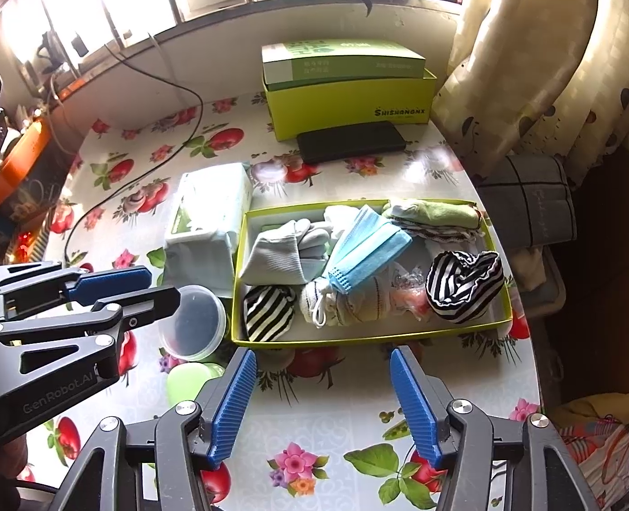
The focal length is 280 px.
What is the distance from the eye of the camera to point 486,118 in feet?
1.306

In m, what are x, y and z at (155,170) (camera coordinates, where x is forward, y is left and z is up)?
(0.446, 0.297, 0.165)

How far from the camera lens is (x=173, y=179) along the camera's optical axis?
423 millimetres

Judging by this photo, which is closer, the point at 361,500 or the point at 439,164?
the point at 361,500

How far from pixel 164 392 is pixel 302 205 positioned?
0.269 meters

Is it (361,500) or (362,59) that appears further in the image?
(362,59)

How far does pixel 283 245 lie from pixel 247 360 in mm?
160

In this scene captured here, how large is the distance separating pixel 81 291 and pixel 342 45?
47.1 cm

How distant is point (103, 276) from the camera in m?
0.133

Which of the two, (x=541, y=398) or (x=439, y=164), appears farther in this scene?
(x=439, y=164)

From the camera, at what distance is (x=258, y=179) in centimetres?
39.6

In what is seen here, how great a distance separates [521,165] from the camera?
0.540 meters

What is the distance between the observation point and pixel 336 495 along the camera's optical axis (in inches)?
7.53

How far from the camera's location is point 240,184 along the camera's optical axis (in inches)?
12.54

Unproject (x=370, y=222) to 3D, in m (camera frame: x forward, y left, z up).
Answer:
(0.255, -0.052, 0.031)

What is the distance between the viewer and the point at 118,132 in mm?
511

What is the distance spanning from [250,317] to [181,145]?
0.406 metres
